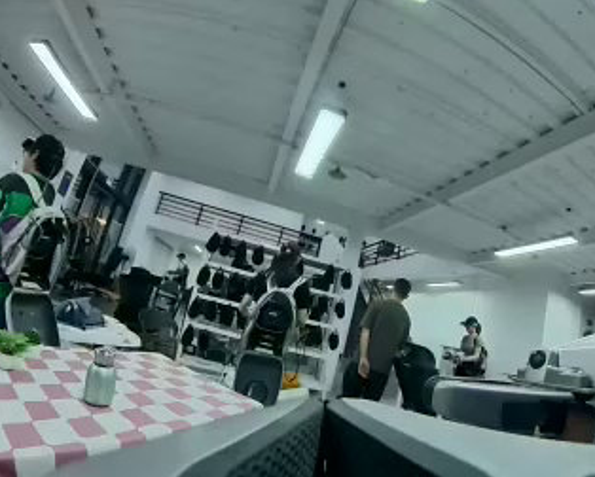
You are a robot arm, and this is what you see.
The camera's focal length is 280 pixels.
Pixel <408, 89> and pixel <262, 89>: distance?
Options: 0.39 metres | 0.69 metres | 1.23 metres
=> 1.23 metres
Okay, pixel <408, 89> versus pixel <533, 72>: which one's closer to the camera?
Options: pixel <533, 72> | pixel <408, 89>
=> pixel <533, 72>
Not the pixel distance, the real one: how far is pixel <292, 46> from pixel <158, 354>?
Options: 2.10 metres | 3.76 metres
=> 2.10 metres
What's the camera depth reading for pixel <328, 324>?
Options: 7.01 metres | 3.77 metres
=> 3.77 metres
